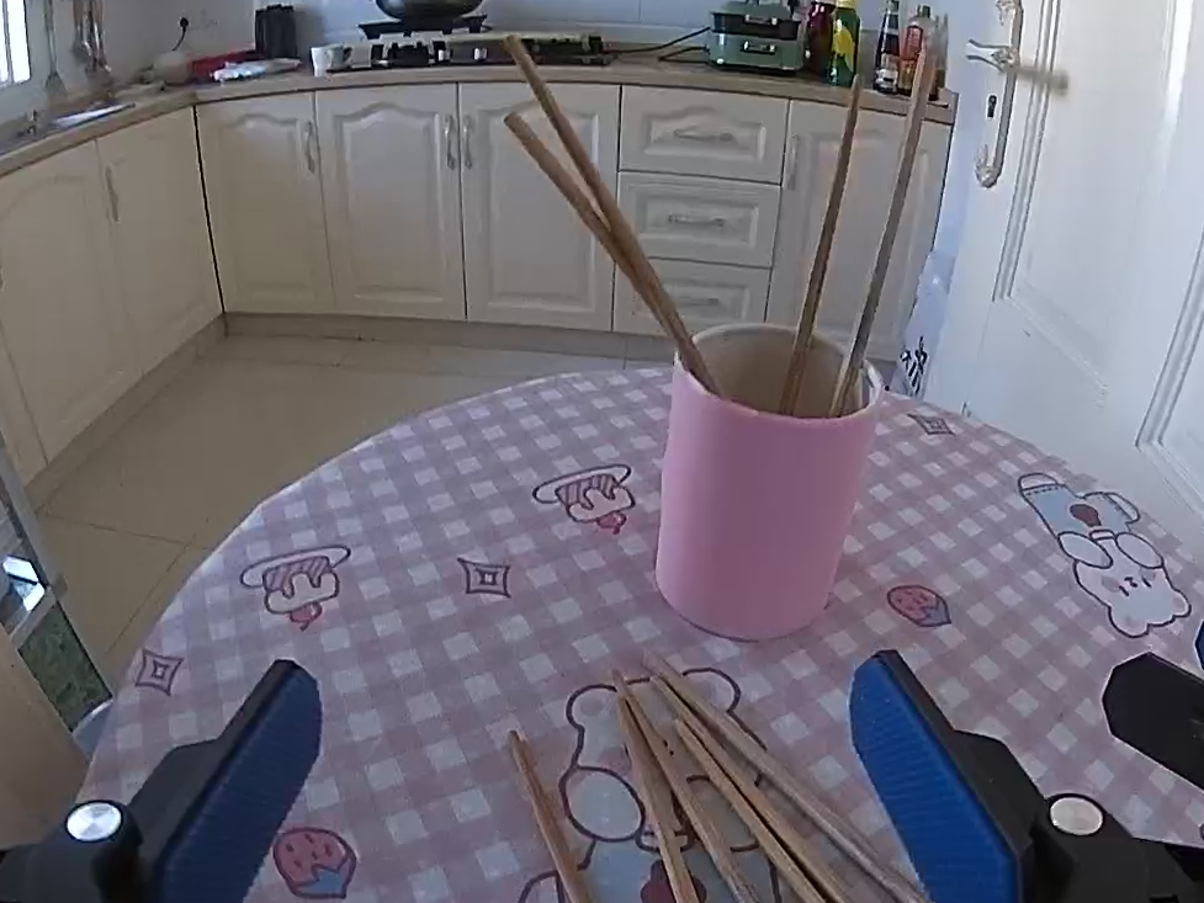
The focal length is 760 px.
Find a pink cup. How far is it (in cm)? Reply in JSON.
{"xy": [762, 492], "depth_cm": 26.6}
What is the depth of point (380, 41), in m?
1.793
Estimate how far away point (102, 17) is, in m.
1.834
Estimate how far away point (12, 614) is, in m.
0.737
